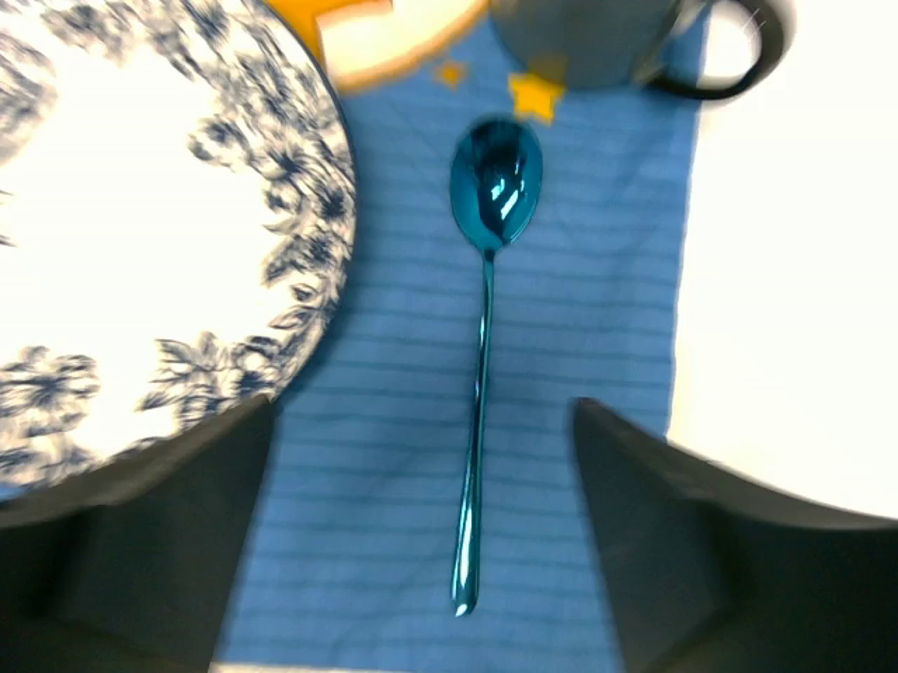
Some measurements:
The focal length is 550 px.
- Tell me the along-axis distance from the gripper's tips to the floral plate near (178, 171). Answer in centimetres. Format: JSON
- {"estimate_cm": 11.6}
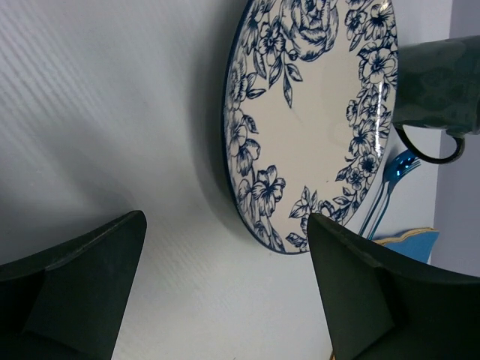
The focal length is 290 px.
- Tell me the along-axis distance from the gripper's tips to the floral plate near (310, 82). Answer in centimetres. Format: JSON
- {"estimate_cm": 11.1}
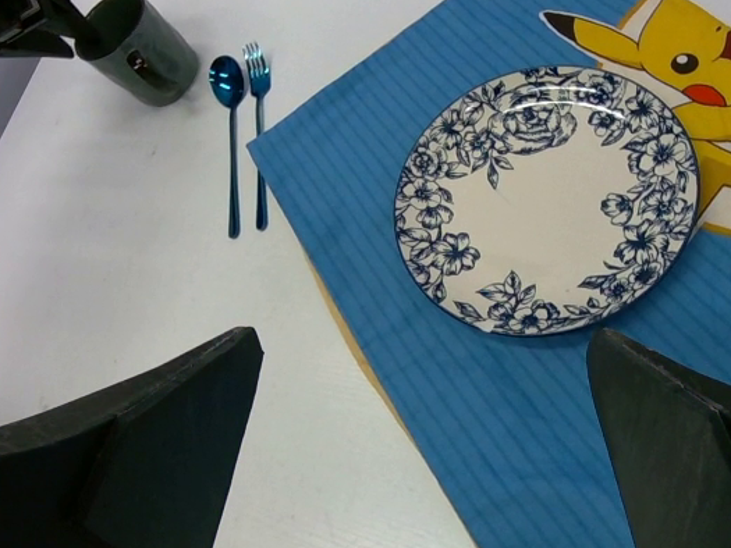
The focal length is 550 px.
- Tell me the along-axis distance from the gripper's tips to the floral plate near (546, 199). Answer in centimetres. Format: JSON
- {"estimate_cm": 21.7}
